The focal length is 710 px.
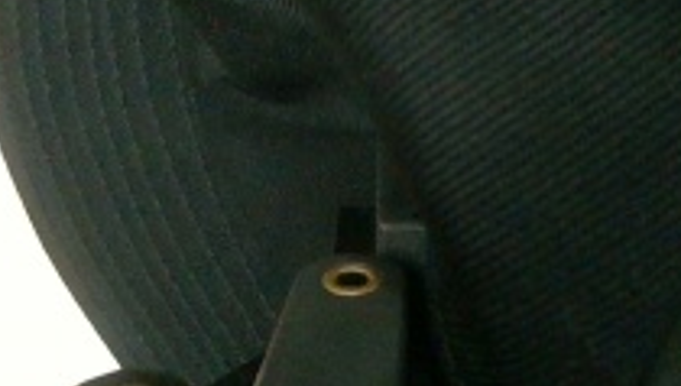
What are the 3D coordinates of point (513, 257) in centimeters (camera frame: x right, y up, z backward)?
(1.6, -0.6, -6.4)

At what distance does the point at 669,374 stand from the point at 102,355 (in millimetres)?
298

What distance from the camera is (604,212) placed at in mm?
61

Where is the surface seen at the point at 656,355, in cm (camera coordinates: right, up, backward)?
(2.9, -1.5, -6.5)

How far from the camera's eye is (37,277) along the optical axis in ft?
1.06

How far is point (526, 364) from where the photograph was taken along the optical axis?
67mm

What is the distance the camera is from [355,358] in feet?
0.22

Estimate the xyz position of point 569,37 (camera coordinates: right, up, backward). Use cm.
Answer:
(2.0, 1.3, -5.9)

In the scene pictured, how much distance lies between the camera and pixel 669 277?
62mm

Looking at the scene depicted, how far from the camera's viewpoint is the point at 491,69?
6.1cm

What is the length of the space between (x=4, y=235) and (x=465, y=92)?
1.014 feet

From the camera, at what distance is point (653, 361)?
2.55 inches

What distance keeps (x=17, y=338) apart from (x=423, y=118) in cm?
30.8

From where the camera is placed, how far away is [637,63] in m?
0.06

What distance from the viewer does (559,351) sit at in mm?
66
